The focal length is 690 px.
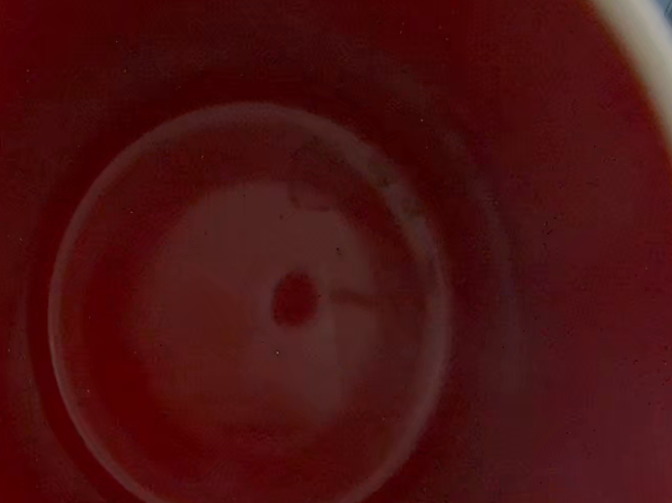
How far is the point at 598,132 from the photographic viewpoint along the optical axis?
0.07 meters

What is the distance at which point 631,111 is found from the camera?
60 mm

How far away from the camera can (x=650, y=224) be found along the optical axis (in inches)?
2.44

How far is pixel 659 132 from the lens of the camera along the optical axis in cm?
5.8
